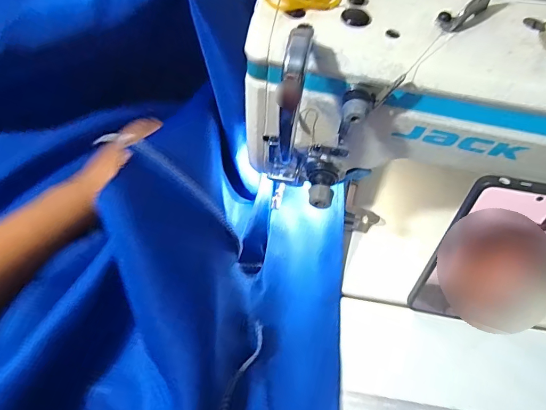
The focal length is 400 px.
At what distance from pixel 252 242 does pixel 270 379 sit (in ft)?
0.380

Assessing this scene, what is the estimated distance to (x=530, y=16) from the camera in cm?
24.1

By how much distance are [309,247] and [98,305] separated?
0.194 meters

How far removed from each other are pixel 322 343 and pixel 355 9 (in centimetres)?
26.6

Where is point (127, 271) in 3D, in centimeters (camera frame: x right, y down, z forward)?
(-10.5, 4.7, 29.2)

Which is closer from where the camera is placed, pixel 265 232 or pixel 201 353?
pixel 201 353

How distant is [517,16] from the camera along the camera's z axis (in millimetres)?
240

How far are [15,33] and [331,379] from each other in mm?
384

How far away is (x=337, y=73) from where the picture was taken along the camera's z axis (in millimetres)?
224

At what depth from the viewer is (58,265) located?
1.139ft

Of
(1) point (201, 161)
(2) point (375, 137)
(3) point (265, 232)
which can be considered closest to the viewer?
(2) point (375, 137)

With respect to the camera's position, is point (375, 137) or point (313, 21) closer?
point (313, 21)

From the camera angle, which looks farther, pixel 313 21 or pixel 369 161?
pixel 369 161

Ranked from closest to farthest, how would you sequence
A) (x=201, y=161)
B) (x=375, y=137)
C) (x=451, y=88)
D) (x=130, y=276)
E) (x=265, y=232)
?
(x=451, y=88), (x=375, y=137), (x=130, y=276), (x=201, y=161), (x=265, y=232)

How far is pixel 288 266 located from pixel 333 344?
78 millimetres

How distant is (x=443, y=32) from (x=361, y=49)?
2.02 inches

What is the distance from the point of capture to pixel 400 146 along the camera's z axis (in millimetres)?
265

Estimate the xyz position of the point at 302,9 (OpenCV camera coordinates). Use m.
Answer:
(0.018, -0.118, 0.235)

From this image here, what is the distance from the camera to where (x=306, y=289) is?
381mm

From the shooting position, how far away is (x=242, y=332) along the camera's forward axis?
0.345 meters

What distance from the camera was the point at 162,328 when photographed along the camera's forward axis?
0.301m

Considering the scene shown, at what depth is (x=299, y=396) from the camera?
0.340 meters

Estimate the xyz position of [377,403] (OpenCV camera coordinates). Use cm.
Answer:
(8.4, 15.9, 34.0)
